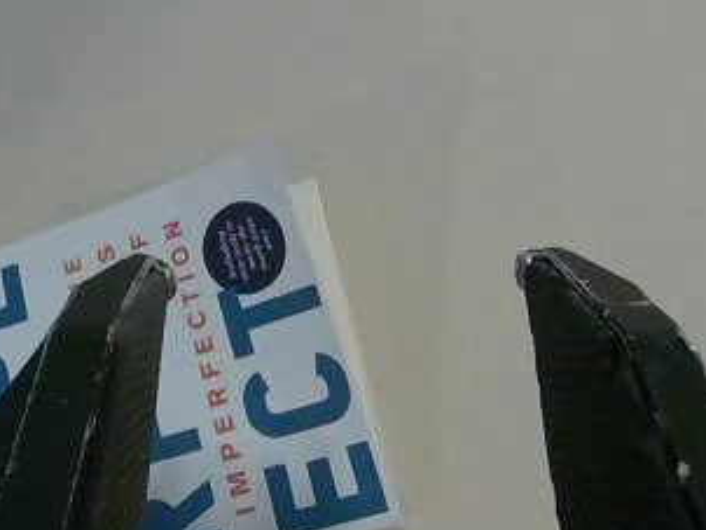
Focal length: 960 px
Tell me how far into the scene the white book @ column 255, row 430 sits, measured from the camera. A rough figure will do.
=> 35cm
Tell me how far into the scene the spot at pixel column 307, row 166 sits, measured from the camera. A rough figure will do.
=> 42cm
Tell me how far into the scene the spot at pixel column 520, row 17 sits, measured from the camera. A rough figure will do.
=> 45cm
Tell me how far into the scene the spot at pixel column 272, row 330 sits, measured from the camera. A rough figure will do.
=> 35cm
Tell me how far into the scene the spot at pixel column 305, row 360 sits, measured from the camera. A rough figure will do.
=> 35cm
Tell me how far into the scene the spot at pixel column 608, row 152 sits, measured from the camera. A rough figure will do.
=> 40cm
